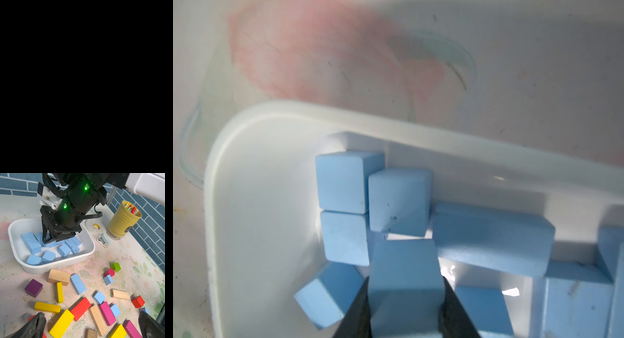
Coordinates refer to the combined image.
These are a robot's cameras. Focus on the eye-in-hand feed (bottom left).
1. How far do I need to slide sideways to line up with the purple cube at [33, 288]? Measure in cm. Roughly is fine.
left: 14
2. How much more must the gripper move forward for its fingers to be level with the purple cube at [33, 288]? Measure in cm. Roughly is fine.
12
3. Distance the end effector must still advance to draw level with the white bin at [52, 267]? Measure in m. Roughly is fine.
0.17
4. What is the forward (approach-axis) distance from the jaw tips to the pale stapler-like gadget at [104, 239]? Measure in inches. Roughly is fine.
15
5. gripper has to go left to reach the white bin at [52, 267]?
yes
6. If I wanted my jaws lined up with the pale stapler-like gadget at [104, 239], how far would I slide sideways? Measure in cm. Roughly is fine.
right: 6
